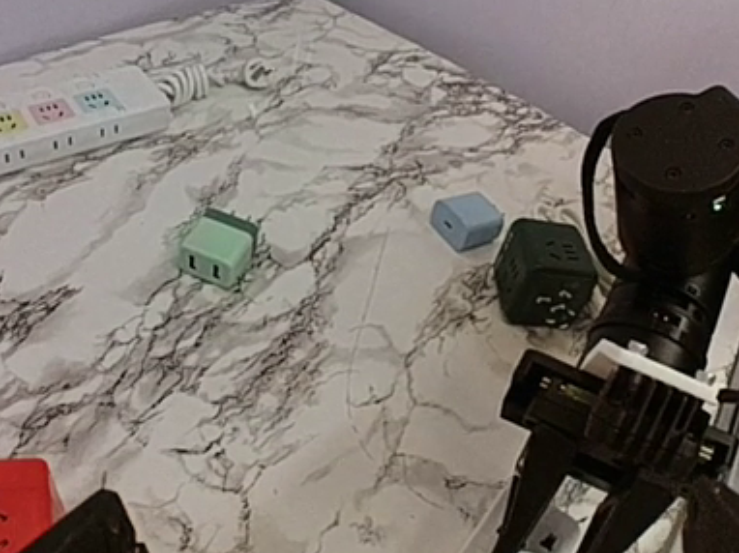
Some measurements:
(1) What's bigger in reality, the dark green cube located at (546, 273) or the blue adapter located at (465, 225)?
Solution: dark green cube
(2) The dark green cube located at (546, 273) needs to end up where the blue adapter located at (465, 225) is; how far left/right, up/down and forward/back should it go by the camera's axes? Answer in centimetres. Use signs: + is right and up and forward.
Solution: -4.9, 3.0, 6.8
